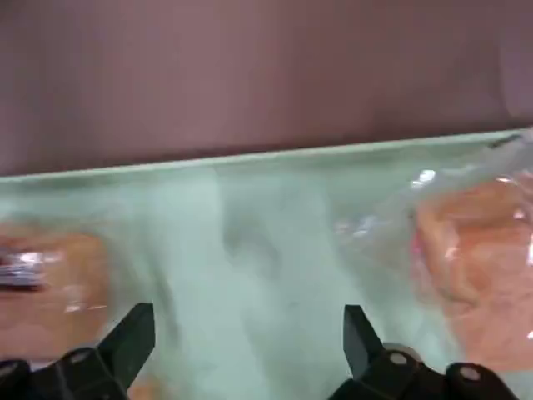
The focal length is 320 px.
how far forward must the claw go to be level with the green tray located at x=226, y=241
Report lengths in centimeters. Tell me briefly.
Approximately 4.4 centimetres.
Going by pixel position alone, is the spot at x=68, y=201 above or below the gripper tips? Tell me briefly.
In the shot, the spot at x=68, y=201 is above the gripper tips.
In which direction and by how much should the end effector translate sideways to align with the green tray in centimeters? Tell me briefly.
1.7 centimetres left or so.
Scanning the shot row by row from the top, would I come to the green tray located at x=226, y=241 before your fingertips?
Yes.
